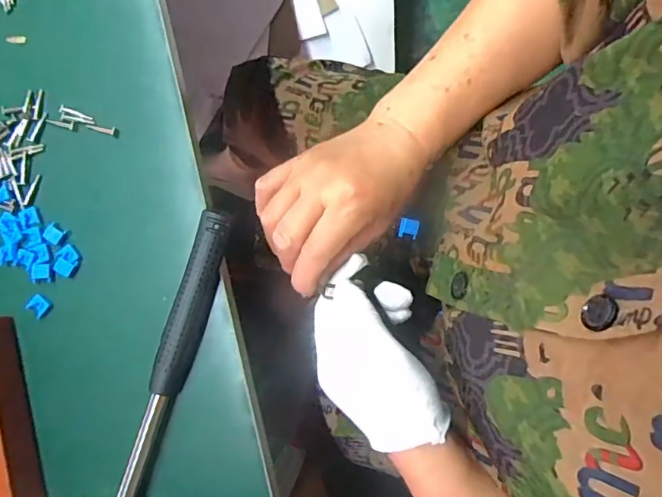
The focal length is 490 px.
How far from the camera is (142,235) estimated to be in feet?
1.189

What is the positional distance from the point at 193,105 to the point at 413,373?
0.683m

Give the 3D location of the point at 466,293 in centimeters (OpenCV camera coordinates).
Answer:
(8.3, 2.8, 29.8)

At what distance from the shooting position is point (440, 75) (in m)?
0.363

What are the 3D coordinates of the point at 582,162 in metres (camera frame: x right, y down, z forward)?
(0.118, -0.040, 0.230)

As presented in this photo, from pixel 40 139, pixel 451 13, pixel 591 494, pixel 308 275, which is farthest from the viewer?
pixel 451 13

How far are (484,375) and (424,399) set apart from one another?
43 mm

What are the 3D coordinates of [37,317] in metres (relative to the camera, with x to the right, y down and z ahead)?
(-0.217, 0.051, 0.361)

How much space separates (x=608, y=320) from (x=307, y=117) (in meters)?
0.444

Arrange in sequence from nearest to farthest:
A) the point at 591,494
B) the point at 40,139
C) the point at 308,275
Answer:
the point at 591,494, the point at 308,275, the point at 40,139

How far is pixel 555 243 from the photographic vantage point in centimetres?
24.4

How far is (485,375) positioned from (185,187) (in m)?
0.244

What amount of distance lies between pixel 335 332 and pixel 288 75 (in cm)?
38.7

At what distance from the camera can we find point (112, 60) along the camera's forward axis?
0.383 metres

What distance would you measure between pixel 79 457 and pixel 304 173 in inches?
10.15

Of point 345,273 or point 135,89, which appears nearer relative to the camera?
point 345,273

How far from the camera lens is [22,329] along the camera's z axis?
36.1 centimetres

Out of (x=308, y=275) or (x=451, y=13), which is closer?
(x=308, y=275)

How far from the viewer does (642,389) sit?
19.7 centimetres

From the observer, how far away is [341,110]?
1.865 feet

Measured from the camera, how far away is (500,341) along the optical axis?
27.2 cm

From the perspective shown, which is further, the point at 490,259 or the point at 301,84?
the point at 301,84

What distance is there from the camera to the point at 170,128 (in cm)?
37.3
